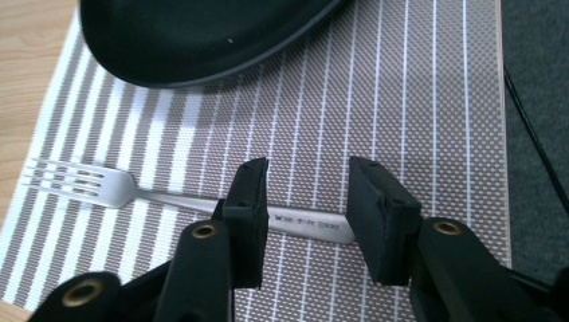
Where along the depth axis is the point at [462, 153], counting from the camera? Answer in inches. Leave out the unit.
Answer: 4.8
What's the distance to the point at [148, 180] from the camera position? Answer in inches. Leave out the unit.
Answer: 6.9
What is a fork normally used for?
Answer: A fork is normally used for picking up and eating food.
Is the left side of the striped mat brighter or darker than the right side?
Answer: The left side of the mat looks brighter than the right side.
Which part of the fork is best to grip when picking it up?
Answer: Grip it by the handle.
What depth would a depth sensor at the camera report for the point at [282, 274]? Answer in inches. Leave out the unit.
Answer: 5.3
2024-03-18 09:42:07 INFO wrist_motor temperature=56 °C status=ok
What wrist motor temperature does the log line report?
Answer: 56 °C
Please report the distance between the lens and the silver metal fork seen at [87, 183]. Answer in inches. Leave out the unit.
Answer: 7.4
